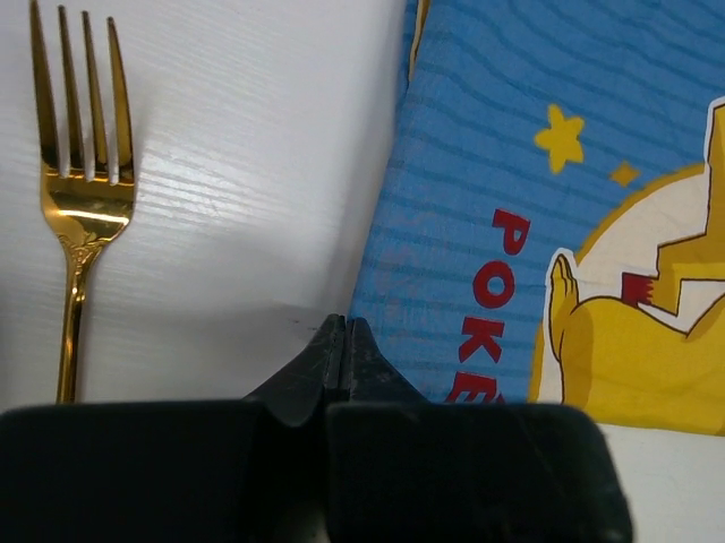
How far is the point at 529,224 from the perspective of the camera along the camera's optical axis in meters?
0.185

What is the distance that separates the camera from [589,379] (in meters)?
0.200

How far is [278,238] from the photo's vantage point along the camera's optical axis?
16.2 centimetres

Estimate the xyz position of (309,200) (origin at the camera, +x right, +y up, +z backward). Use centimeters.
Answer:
(-2.1, 2.9, -16.5)

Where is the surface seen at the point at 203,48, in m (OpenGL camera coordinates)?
(-0.055, 0.078, -0.149)

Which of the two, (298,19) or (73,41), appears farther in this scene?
(298,19)

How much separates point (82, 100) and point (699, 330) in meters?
0.282

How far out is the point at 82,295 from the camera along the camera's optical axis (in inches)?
5.58

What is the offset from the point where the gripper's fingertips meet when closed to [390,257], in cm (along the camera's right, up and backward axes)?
(1.5, 2.4, -1.5)

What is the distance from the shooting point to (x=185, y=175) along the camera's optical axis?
0.496 feet

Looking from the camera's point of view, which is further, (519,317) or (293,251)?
(519,317)

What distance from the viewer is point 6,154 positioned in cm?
13.4

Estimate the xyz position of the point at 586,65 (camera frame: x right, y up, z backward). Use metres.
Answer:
(0.097, 0.093, -0.192)

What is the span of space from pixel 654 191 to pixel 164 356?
225 millimetres

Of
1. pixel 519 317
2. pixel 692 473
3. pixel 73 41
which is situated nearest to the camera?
pixel 73 41

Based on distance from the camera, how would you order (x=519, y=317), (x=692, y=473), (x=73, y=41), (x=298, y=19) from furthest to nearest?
1. (x=692, y=473)
2. (x=519, y=317)
3. (x=298, y=19)
4. (x=73, y=41)

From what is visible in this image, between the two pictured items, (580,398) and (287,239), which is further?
(580,398)

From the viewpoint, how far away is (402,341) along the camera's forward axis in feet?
0.548

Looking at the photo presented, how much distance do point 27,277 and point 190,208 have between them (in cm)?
5.4

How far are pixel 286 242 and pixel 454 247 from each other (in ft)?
0.212

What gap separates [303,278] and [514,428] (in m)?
0.137

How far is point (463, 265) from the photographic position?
174 millimetres

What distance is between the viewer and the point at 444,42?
0.166 metres

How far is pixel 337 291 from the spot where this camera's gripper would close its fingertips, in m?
0.024

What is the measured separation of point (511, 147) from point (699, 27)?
0.401 feet

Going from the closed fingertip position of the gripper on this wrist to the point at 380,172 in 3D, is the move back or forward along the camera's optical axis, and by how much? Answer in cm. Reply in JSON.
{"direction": "forward", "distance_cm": 2.3}

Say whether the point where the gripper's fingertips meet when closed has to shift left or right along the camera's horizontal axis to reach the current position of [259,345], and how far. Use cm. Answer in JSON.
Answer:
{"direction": "left", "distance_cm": 3.3}
